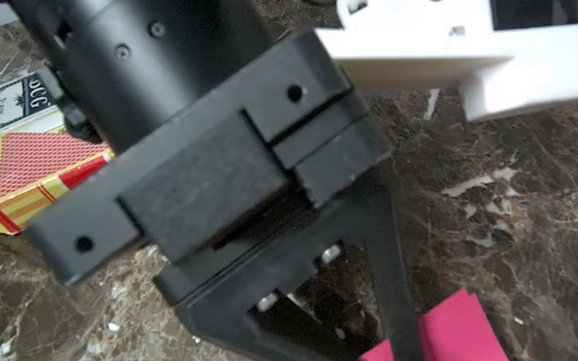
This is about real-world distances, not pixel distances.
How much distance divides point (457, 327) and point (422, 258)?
0.044 m

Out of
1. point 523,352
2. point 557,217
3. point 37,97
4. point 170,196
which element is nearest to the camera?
point 170,196

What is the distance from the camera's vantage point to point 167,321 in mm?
182

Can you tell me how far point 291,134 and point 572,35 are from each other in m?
0.082

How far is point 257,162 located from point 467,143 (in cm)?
15.9

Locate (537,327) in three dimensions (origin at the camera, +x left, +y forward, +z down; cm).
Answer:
(-9.7, 12.8, 5.4)

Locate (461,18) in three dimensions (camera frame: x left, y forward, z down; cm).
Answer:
(-5.0, 10.1, -4.4)

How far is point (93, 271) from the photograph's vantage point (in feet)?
0.281

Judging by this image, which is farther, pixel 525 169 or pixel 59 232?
pixel 525 169

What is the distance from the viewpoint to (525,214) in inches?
6.24

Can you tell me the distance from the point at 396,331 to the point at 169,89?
0.287ft

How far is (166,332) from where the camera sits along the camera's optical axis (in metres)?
0.178

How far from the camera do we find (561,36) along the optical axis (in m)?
0.090

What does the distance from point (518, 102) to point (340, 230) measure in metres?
0.059

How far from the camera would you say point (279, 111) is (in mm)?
76

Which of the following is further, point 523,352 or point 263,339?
point 523,352

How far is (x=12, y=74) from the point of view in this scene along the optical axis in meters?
0.387

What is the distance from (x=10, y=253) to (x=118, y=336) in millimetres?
95

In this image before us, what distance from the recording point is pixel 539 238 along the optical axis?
0.149 meters

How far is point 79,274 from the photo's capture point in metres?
0.086

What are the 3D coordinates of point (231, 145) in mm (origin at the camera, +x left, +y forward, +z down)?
(10, 78, -6)

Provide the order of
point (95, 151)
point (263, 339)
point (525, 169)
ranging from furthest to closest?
point (95, 151)
point (525, 169)
point (263, 339)
